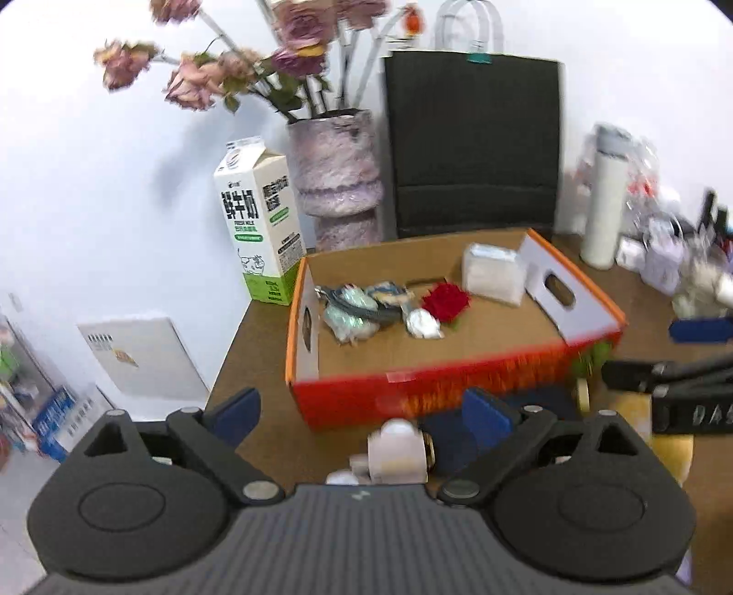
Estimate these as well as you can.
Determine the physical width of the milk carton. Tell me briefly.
It measures about 9.6 cm.
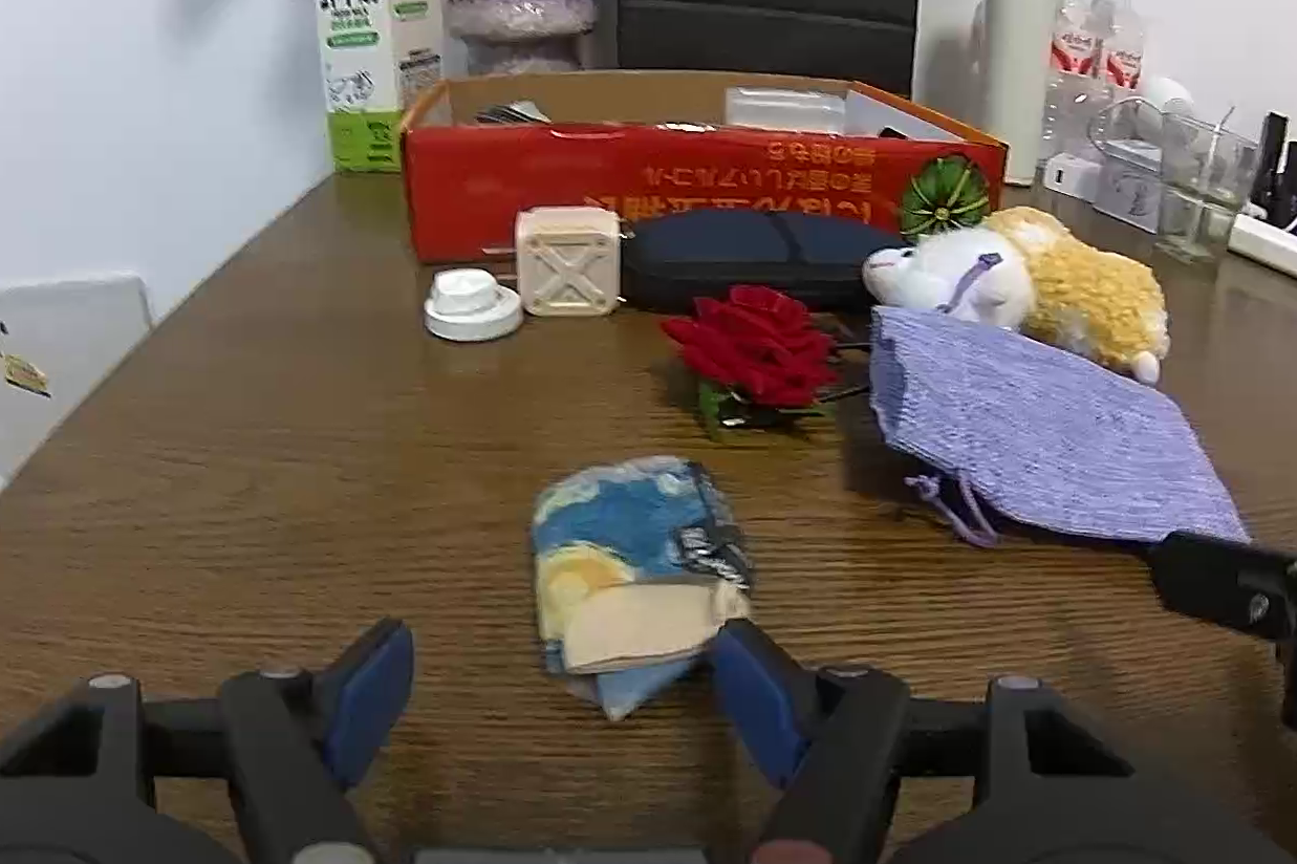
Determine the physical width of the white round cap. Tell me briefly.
It measures about 4.1 cm.
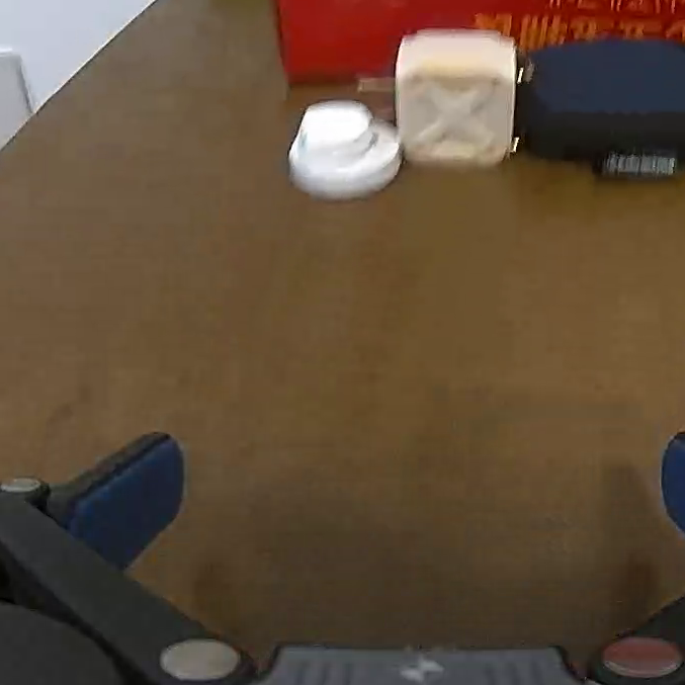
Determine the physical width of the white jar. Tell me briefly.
It measures about 4.0 cm.
